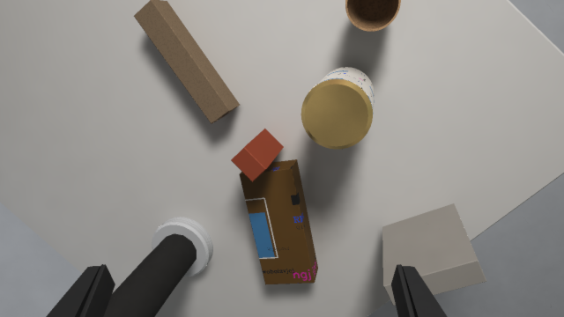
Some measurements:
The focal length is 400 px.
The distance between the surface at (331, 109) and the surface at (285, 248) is 9.0in.
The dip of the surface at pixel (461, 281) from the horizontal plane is 0 deg.
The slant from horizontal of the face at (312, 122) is 0 deg.
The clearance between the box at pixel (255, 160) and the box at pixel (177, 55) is 1.7in.
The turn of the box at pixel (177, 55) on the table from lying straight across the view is 54 deg.
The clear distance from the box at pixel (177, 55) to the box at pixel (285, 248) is 2.8in.
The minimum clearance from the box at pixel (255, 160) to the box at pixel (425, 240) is 6.5in.
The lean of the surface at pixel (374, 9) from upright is 90 deg.
